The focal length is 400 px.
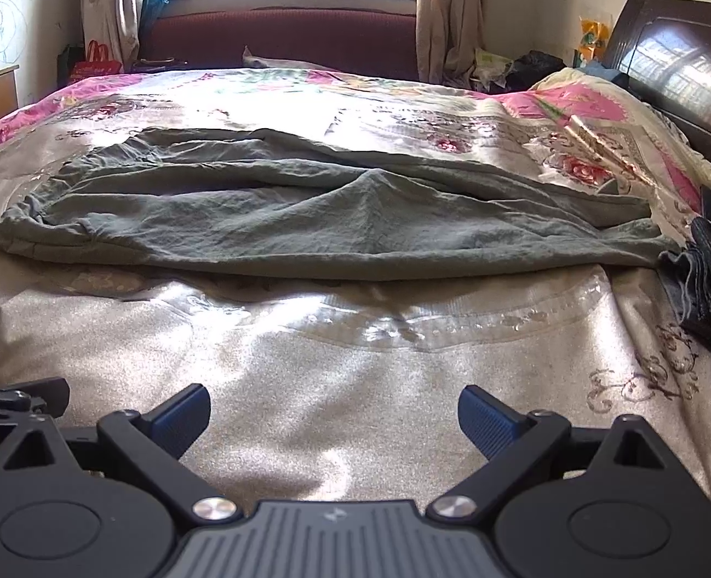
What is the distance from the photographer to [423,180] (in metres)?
0.451

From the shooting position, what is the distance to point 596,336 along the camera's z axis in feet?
0.847

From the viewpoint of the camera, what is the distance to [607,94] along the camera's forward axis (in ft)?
2.713

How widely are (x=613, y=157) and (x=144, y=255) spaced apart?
80.1cm

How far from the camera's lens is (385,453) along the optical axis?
0.178 m

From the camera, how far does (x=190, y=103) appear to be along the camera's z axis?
28.46 inches

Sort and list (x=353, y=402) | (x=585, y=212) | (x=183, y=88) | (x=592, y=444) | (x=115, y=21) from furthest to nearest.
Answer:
1. (x=115, y=21)
2. (x=183, y=88)
3. (x=585, y=212)
4. (x=353, y=402)
5. (x=592, y=444)

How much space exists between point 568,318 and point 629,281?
0.460ft

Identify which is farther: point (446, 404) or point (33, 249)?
point (33, 249)

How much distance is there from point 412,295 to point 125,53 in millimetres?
2466

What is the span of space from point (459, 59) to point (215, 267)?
219.6cm

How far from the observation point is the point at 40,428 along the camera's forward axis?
6.3 cm

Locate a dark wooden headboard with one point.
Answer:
(695, 67)

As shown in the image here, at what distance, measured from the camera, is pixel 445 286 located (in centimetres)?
30.5

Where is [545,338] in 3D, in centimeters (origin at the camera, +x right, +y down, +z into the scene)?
(13.3, 3.4, 26.0)

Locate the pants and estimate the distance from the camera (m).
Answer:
(330, 215), 0.350 m

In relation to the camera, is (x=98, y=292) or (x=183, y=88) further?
(x=183, y=88)

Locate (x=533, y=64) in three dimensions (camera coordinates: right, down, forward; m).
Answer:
(0.775, -0.961, 1.431)

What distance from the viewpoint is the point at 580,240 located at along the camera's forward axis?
0.367 m
